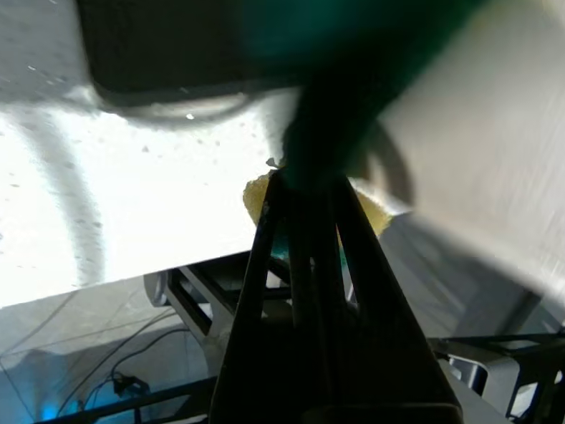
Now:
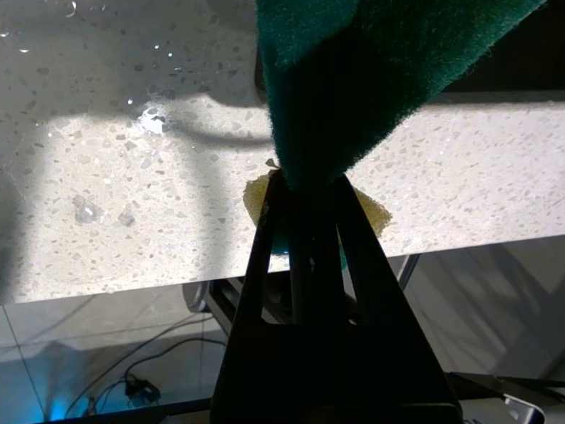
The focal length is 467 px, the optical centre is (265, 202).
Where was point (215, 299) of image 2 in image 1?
[174, 292]
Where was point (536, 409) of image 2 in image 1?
[479, 365]
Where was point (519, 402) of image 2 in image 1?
[462, 360]
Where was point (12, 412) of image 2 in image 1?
[1, 423]
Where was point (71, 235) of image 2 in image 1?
out of view
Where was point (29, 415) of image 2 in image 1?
out of view
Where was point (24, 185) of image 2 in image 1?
out of view
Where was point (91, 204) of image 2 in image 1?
out of view
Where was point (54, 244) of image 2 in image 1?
out of view
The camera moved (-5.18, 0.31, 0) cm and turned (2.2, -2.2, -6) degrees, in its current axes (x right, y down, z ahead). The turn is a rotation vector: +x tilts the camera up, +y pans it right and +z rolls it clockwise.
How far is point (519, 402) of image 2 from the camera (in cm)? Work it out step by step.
In image 1: (462, 360)
Lens distortion: small
Corrected for the turn = (462, 360) rotated by (-2.2, 2.2, 6) degrees = (467, 405)
Parallax in x = 467 - 519 = -52 px
Pixels from centre = 467 - 265 = 202 px
Depth = (focal length * move right - pixels from centre * move ahead) / parallax = (467 * (-5.18) - 202 * 0) / (-52) = (-2419.06 - 0) / (-52) = -2419.06 / (-52) = 46.5 cm
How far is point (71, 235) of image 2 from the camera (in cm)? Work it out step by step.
In image 1: out of view, so can't triangulate
Depth ~ 20.5 cm
